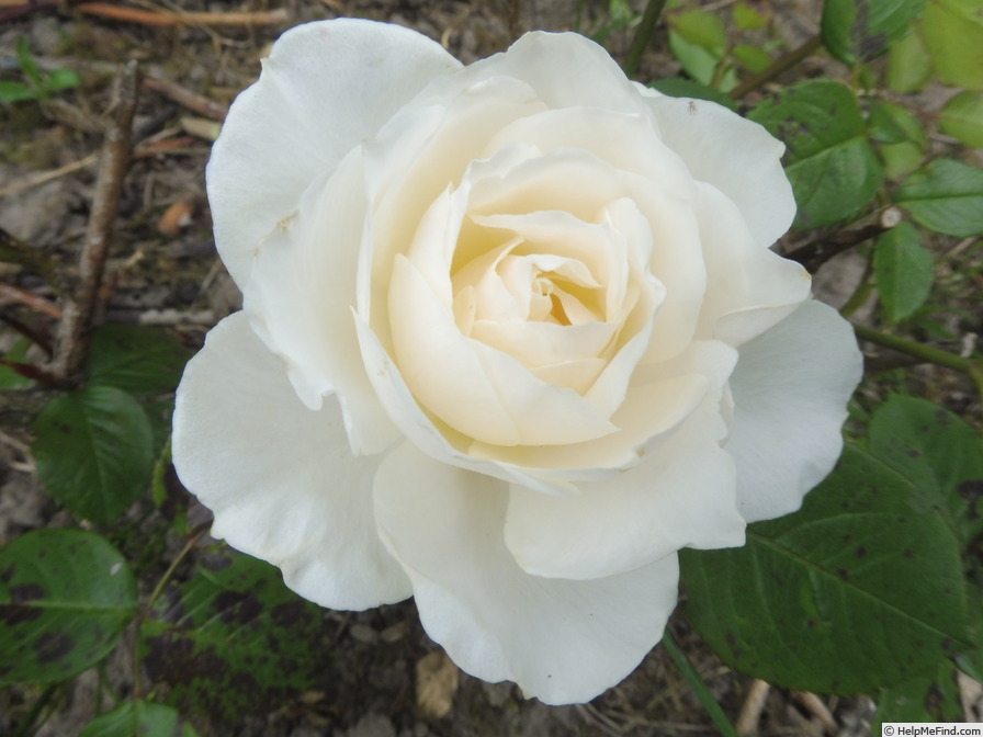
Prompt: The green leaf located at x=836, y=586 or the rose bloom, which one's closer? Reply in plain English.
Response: Comparing the rose bloom with the green leaf located at x=836, y=586, the nearer to the camera is the rose bloom.

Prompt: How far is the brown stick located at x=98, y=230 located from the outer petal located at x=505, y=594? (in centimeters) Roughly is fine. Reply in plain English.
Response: From the brown stick located at x=98, y=230 to the outer petal located at x=505, y=594 it is 13 centimeters.

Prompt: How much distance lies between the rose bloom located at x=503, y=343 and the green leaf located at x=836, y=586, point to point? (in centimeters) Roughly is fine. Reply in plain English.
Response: A string stretched from the rose bloom located at x=503, y=343 to the green leaf located at x=836, y=586 would measure 8 centimeters.

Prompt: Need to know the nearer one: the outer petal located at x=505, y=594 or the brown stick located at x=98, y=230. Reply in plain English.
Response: In the depth comparison of the outer petal located at x=505, y=594 and the brown stick located at x=98, y=230, the closer one is the outer petal.

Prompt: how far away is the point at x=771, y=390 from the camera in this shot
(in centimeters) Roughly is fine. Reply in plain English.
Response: The camera depth at the point at x=771, y=390 is 14 centimeters.

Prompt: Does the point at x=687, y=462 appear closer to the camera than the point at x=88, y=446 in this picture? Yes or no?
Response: Yes

